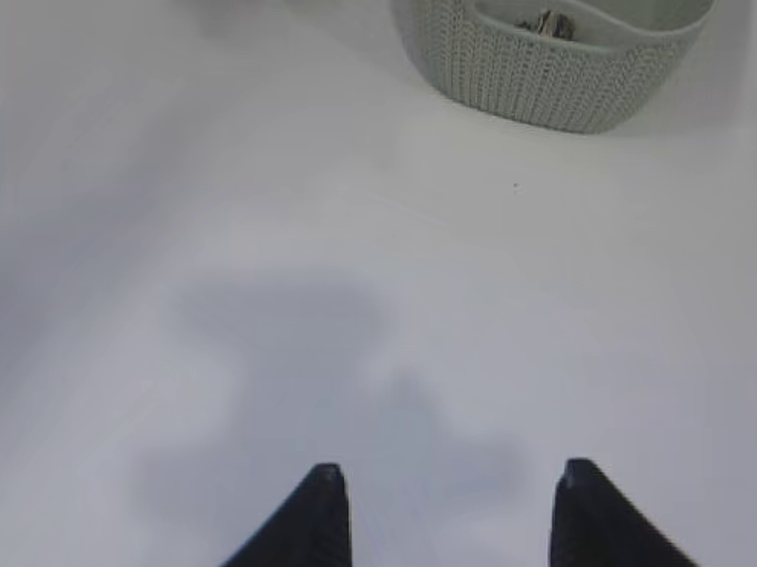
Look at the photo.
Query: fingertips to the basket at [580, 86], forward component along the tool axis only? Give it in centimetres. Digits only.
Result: 29
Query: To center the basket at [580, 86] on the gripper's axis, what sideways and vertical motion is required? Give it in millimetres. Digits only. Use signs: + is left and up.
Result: -71, 27
